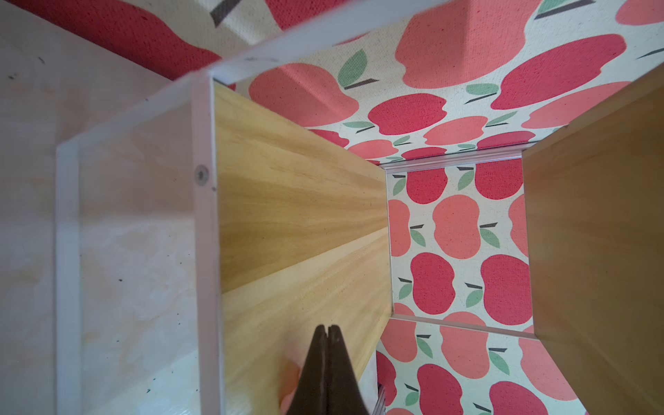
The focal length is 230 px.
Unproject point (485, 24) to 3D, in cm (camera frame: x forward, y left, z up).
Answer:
(22.7, -15.5, 16.3)

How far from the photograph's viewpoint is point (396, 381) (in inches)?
32.19

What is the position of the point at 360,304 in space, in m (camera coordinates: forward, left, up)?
(0.224, -0.032, -0.092)

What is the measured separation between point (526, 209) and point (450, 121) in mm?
263

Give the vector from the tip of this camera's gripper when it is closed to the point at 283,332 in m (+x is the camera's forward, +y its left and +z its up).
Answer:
(0.027, 0.022, -0.012)

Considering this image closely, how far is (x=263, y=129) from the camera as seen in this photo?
0.115 m

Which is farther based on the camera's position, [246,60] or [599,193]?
[599,193]

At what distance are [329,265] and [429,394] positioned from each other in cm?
87.7

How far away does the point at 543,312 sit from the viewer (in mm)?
241

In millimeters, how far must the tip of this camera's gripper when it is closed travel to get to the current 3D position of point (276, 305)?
34

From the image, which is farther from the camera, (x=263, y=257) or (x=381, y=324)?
(x=381, y=324)

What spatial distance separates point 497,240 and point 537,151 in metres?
0.559

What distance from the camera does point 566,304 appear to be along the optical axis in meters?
0.193

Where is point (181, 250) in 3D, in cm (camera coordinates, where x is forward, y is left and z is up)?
(23.6, 14.8, -4.5)

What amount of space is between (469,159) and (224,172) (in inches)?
31.14

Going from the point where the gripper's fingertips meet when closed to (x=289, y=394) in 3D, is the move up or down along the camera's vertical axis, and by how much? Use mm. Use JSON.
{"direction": "down", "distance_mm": 43}

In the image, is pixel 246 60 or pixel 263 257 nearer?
pixel 246 60

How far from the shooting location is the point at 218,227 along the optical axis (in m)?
0.090

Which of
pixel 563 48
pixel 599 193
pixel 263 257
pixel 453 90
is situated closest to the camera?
pixel 263 257

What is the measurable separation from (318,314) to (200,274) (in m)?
0.089

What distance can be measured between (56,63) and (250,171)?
0.187 m

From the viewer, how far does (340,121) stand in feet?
1.396

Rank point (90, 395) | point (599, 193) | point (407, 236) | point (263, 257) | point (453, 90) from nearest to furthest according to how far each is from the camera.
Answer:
point (263, 257) → point (599, 193) → point (90, 395) → point (453, 90) → point (407, 236)

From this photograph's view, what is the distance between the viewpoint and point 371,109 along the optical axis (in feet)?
1.289

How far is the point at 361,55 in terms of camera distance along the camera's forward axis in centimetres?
25.4

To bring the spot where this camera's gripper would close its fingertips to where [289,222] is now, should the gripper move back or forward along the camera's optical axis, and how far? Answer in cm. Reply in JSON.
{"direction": "forward", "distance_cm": 3.6}

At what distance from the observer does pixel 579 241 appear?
170 mm
